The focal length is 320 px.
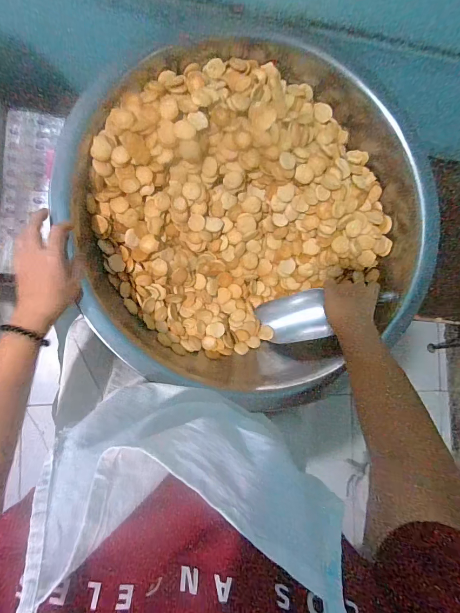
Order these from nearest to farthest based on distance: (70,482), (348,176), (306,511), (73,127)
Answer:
1. (70,482)
2. (306,511)
3. (73,127)
4. (348,176)

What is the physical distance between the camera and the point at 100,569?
0.606 ft

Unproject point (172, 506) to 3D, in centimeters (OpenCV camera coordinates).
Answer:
(-4.4, 15.0, 22.4)

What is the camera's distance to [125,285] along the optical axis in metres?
0.585

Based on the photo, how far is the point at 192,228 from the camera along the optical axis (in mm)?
616

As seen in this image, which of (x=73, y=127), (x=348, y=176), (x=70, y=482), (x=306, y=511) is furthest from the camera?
(x=348, y=176)

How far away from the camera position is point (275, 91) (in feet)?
2.008

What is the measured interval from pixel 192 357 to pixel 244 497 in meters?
0.412

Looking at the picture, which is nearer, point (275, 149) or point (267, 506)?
point (267, 506)

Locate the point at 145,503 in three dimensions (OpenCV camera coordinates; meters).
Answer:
(-0.064, 0.147, 0.222)

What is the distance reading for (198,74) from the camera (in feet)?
1.849

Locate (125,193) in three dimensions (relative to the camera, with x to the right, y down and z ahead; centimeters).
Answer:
(-18.4, -19.1, 54.1)

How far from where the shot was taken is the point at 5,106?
0.594 m

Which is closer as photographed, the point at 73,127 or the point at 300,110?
the point at 73,127

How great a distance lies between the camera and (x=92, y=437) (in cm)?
25.6

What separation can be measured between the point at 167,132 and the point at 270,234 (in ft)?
0.866

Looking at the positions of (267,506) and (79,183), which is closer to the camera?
(267,506)

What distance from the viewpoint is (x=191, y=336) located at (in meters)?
0.639

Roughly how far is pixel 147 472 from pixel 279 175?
1.720 feet

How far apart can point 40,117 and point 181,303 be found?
45.8 cm

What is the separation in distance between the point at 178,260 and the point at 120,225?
12.4 cm

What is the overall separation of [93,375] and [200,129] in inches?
17.70

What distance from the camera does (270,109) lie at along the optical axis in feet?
1.887
